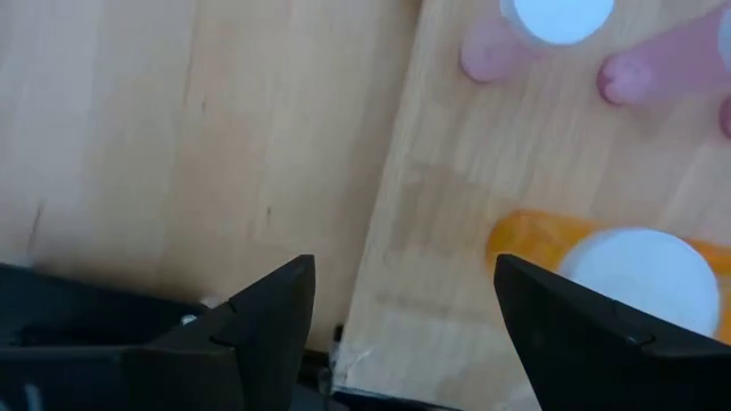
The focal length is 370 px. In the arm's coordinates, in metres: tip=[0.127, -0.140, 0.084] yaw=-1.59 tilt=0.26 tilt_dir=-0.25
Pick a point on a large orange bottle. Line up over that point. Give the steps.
Large orange bottle: pixel (533, 234)
Spot straight below the gripper: (384, 240)
Gap right in the picture ≈ 0.065 m
Gap up in the picture ≈ 0.003 m
Picture right, in the arm's axes = (cos(yaw), sin(yaw)) = (cos(-1.59), sin(-1.59)) = (-0.019, -1.000)
Picture up, in the arm's axes = (-sin(yaw), cos(yaw)) = (1.000, -0.019)
Move = gap right × picture right + gap up × picture up = 0.065 × (-0.019, -1.000) + 0.003 × (1.000, -0.019) = (0.002, -0.065) m
Target = tip + move = (0.127, -0.140) + (0.002, -0.065) = (0.129, -0.205) m
Length of the move = √(0.002² + (-0.065)²) = 0.065 m
Lined up already (within 0.02 m)? 0.065 ≥ 0.02, so no
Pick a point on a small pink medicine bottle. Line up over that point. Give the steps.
Small pink medicine bottle: pixel (521, 29)
Spot straight below the gripper: (384, 240)
Gap right in the picture ≈ 0.056 m
Gap up in the picture ≈ 0.089 m
Picture right, in the arm's axes = (cos(yaw), sin(yaw)) = (cos(-1.59), sin(-1.59)) = (-0.019, -1.000)
Picture up, in the arm's axes = (-sin(yaw), cos(yaw)) = (1.000, -0.019)
Move = gap right × picture right + gap up × picture up = 0.056 × (-0.019, -1.000) + 0.089 × (1.000, -0.019) = (0.088, -0.058) m
Target = tip + move = (0.127, -0.140) + (0.088, -0.058) = (0.215, -0.198) m
Length of the move = √(0.088² + (-0.058)²) = 0.105 m
Lined up already (within 0.02 m)? 0.105 ≥ 0.02, so no
